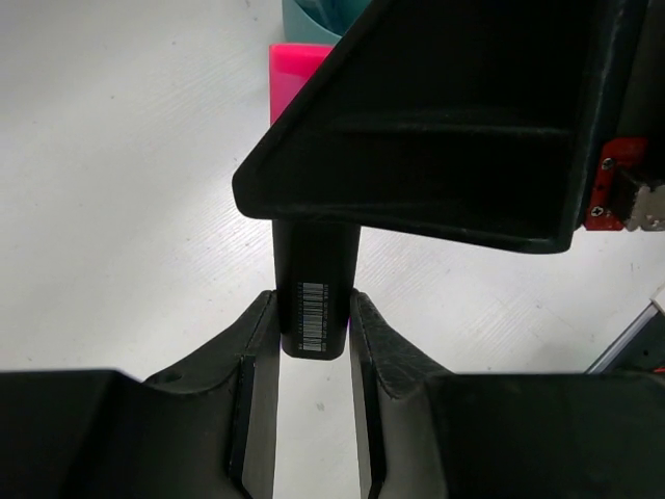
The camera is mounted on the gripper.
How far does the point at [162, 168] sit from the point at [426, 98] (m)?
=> 0.375 m
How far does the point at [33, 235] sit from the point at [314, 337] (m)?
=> 0.364 m
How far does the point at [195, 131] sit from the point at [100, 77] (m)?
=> 0.110 m
